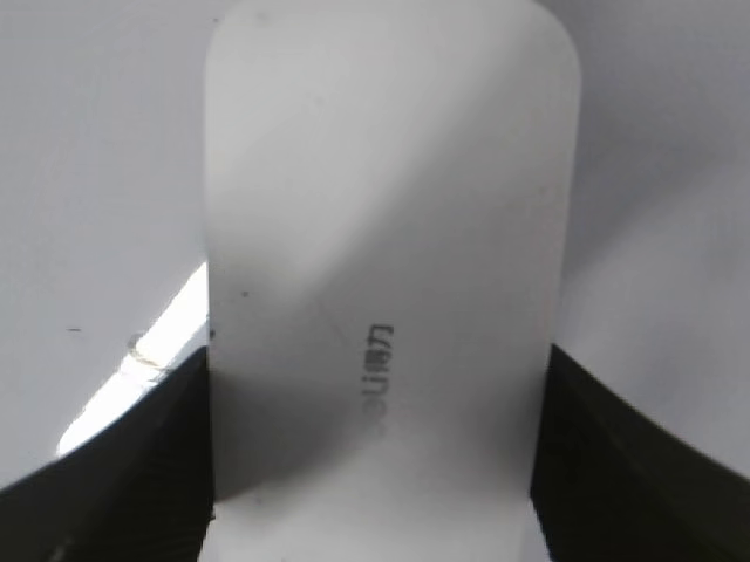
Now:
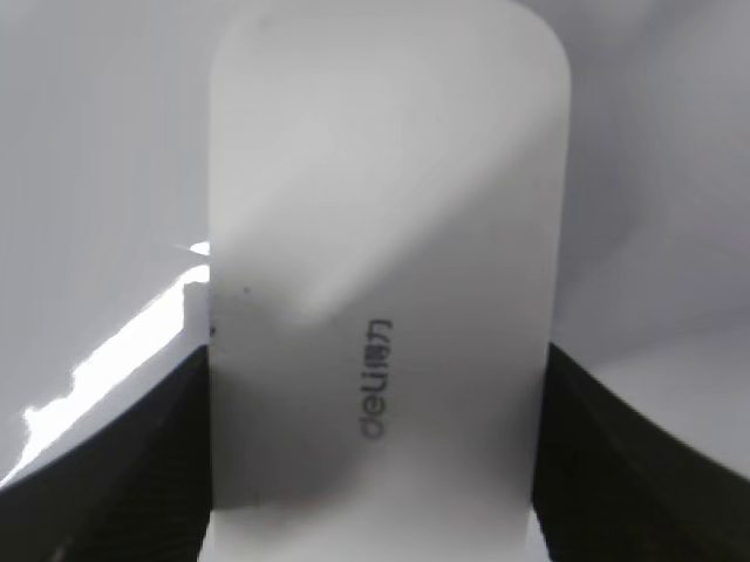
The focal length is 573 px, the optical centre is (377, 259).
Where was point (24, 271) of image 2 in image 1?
out of view
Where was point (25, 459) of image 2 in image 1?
out of view
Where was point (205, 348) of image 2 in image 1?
on the gripper
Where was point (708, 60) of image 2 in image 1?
out of view
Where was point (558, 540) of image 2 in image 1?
on the gripper
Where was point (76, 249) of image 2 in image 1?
out of view
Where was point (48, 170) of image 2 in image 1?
out of view
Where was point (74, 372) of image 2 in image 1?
out of view
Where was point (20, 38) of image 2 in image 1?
out of view
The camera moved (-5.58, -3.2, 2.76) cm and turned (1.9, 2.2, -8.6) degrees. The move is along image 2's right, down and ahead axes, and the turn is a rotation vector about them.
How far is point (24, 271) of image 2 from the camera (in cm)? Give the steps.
Match in image 1: out of view, so can't triangulate
Depth ≈ 13.5 cm
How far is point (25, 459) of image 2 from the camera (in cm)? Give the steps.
Match in image 1: out of view, so can't triangulate
Depth ≈ 14.4 cm
